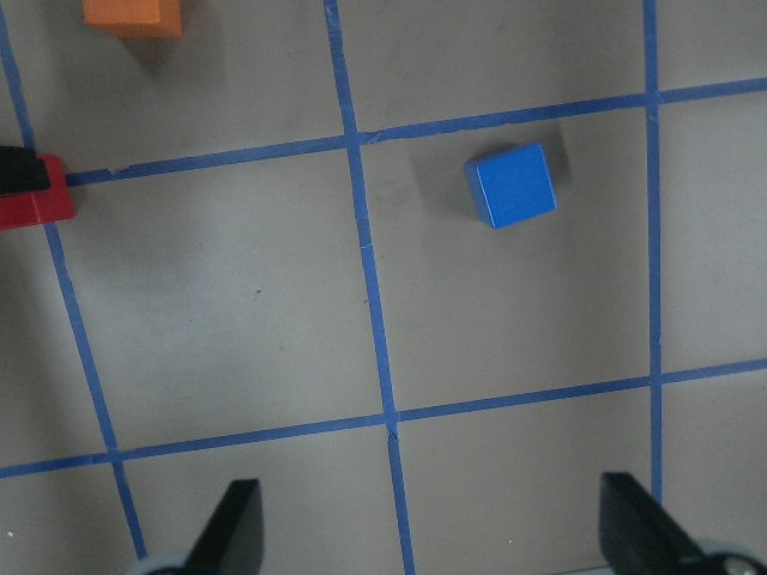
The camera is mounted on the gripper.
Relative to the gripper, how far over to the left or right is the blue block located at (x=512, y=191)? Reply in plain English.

78 mm right to line up with the blue block located at (x=512, y=191).

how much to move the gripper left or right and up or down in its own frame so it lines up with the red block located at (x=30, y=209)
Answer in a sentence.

It's 262 mm left and 92 mm up in the gripper's frame.

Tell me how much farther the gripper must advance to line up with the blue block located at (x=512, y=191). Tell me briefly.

Still 249 mm.

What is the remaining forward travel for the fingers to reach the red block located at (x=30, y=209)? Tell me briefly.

Approx. 238 mm.

